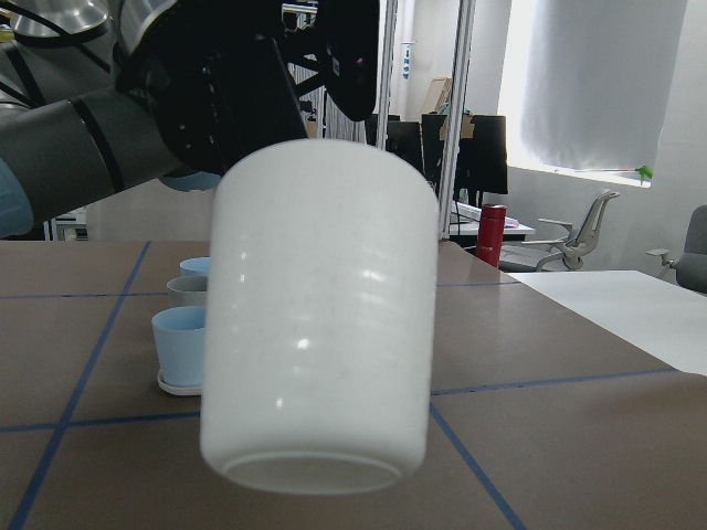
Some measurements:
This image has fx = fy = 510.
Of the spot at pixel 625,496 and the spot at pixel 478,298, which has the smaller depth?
The spot at pixel 625,496
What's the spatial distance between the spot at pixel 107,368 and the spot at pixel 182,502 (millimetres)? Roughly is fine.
282 millimeters
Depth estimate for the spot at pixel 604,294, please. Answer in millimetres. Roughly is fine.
1404 millimeters
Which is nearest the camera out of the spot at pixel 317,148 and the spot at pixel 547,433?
The spot at pixel 317,148
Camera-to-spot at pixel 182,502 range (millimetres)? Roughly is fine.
432 millimeters
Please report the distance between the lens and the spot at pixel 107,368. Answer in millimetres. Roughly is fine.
648 millimeters
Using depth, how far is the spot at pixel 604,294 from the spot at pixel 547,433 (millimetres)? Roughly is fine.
971 millimeters
